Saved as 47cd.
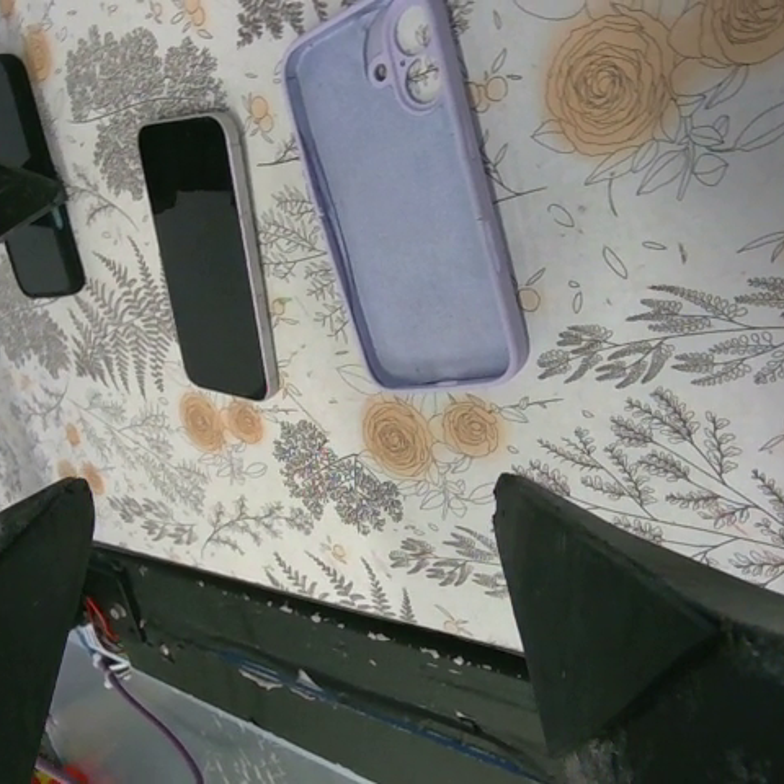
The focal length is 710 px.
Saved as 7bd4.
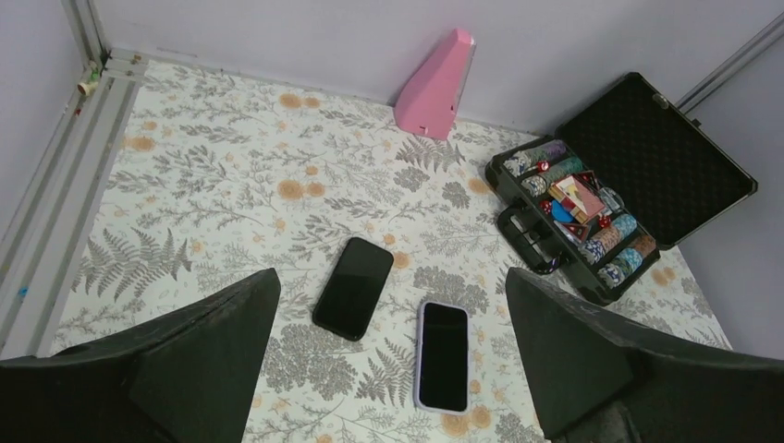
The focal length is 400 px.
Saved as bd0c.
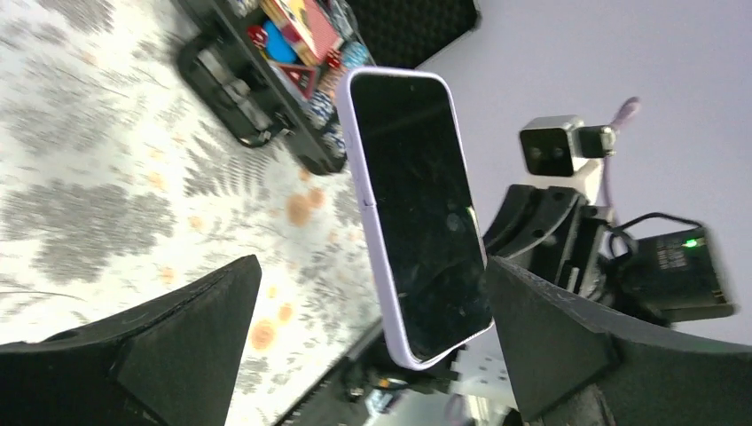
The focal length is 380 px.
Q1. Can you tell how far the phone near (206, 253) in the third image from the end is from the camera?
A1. Depth: 36.7 centimeters.

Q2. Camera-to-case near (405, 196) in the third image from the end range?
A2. Estimated at 28.2 centimeters.

